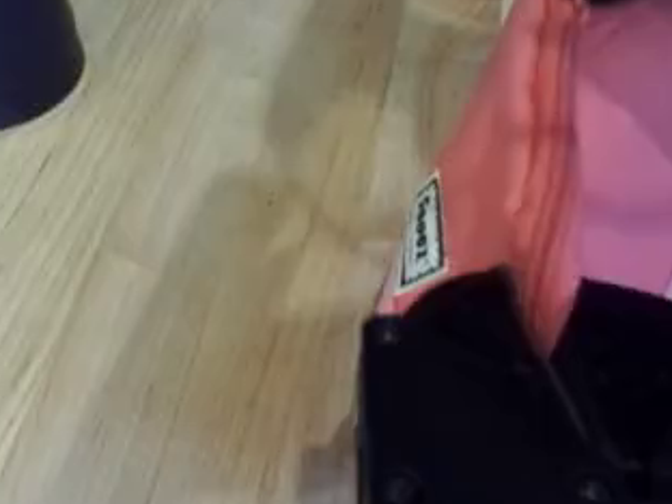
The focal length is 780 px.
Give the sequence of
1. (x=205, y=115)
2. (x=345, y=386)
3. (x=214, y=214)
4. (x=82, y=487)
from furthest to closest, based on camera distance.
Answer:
(x=205, y=115) → (x=214, y=214) → (x=345, y=386) → (x=82, y=487)

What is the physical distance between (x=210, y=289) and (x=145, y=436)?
2.17 inches

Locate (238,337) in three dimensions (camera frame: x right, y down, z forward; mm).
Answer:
(-33, 29, 267)

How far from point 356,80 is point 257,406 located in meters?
0.153

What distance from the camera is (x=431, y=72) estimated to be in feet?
1.122

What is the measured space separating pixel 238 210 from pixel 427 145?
0.271 feet

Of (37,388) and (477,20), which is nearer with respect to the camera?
(37,388)

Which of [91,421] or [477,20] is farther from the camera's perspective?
[477,20]

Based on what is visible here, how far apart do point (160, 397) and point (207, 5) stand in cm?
19.1

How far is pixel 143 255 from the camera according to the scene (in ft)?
0.926

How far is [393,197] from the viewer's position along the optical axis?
30.3cm

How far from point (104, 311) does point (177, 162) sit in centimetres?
6.9

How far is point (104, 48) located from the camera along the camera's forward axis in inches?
13.33

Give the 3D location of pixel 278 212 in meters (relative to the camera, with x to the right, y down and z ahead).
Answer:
(-0.022, -0.015, 0.296)

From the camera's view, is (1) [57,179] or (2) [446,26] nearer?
(1) [57,179]

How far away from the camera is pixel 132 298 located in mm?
272

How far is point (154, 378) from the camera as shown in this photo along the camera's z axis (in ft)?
0.842

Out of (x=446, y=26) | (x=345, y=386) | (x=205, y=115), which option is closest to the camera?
(x=345, y=386)

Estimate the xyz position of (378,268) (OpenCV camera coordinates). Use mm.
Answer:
(15, 6, 284)

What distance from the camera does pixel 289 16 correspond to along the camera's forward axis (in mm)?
357

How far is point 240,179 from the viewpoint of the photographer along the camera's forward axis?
303 mm

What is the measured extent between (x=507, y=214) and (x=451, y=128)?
0.442 feet

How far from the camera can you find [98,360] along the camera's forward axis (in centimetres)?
25.9
